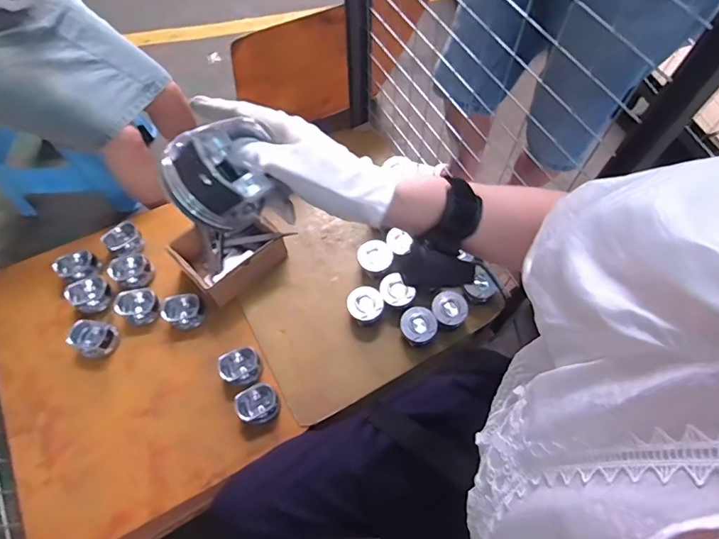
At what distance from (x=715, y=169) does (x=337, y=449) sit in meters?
0.51

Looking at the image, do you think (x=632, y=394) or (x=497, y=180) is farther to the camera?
(x=497, y=180)

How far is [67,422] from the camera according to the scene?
906 millimetres

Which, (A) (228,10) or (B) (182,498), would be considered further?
(A) (228,10)

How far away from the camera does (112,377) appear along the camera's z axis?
0.94 meters

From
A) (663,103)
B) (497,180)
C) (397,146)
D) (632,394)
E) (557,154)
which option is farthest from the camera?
(397,146)

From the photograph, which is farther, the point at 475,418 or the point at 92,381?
the point at 92,381

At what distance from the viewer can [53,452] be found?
2.892 ft

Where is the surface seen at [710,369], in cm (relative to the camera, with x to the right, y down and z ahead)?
(15.4, 4.4, 18.5)

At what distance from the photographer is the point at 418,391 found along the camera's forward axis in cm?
57.6

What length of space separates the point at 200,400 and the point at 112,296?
32.0cm

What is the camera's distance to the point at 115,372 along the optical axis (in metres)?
0.94

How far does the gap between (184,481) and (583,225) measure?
844 mm

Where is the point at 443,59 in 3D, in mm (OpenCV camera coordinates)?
(148, -368, 771)

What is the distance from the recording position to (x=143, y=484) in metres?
0.86

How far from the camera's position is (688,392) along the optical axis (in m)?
0.19

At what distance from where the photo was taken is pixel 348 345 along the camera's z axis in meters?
0.93

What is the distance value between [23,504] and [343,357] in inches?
24.42

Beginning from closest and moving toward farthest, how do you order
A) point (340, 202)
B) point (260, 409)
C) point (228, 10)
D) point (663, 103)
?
1. point (340, 202)
2. point (663, 103)
3. point (260, 409)
4. point (228, 10)

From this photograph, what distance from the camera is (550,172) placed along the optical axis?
0.66m

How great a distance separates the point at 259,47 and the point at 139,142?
33.9cm

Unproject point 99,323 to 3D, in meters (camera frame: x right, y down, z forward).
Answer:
(-0.529, 0.110, 0.947)

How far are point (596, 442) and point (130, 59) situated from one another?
1.16 meters
